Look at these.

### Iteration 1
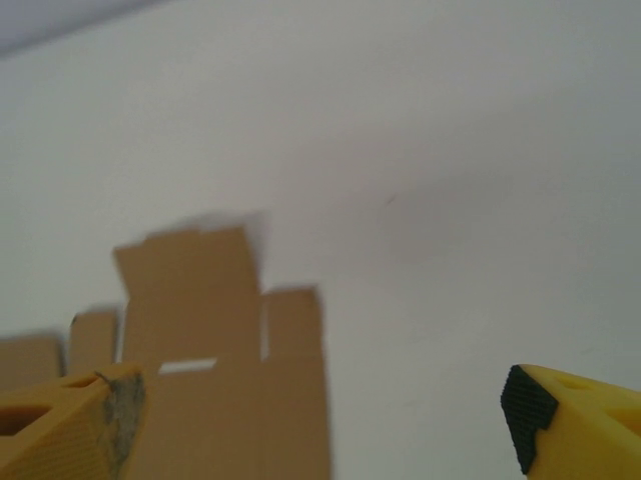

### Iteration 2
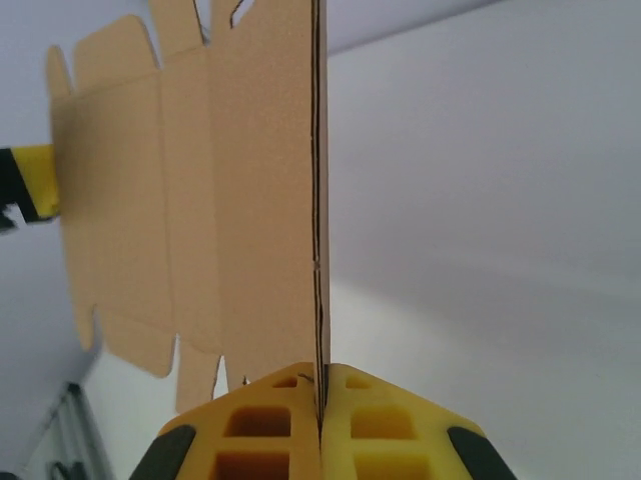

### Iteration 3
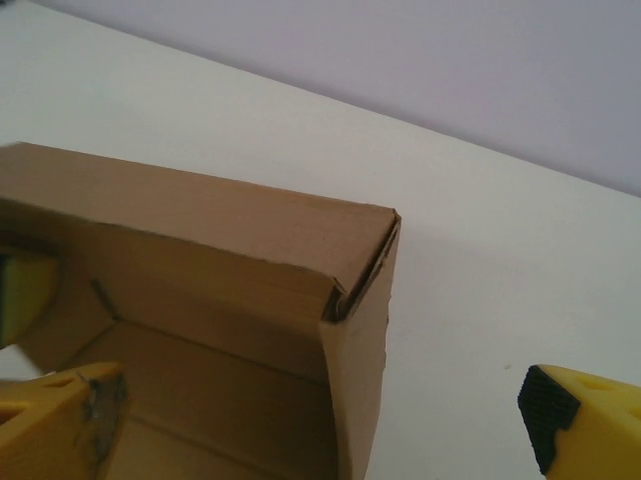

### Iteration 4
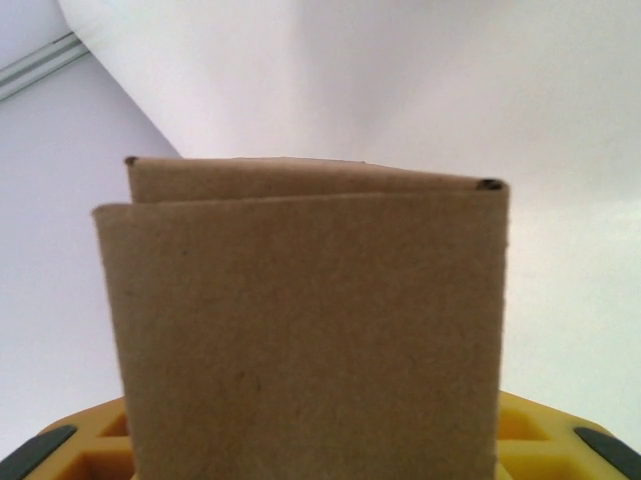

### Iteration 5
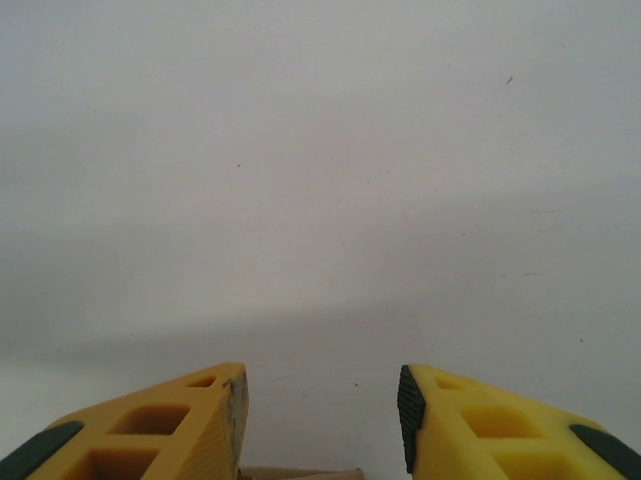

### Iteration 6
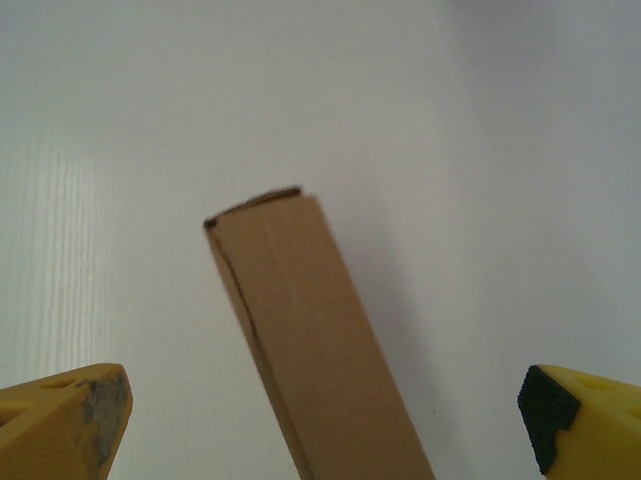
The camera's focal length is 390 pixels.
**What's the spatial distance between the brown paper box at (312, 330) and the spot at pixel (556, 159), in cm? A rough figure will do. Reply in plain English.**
That's roughly 26 centimeters.

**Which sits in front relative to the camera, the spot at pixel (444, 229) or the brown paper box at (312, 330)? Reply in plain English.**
I'd say the brown paper box at (312, 330).

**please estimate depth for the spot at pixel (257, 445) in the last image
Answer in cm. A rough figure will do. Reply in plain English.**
Approximately 22 centimeters.

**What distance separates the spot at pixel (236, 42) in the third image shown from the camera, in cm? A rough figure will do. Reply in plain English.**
Roughly 50 centimeters from the viewpoint.

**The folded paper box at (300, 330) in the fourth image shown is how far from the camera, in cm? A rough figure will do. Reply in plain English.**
Maybe 5 centimeters.

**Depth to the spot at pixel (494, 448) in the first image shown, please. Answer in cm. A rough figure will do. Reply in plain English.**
I'd say 19 centimeters.

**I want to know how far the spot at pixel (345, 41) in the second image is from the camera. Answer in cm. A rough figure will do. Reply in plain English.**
62 centimeters from the camera.

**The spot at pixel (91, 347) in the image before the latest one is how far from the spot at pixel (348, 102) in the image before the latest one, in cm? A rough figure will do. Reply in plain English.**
I'd say 22 centimeters.

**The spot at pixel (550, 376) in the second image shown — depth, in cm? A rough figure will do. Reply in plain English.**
It's about 24 centimeters away.

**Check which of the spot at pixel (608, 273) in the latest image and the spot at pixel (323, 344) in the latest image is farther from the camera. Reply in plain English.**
The spot at pixel (608, 273) in the latest image is the farther one.

